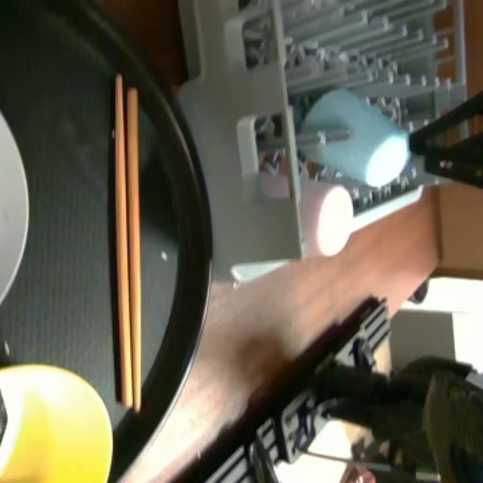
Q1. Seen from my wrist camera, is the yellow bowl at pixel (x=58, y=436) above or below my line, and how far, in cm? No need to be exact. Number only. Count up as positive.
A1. -15

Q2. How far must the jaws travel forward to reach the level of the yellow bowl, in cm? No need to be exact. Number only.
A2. 12

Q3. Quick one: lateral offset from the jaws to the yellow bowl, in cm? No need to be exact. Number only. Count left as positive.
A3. 10

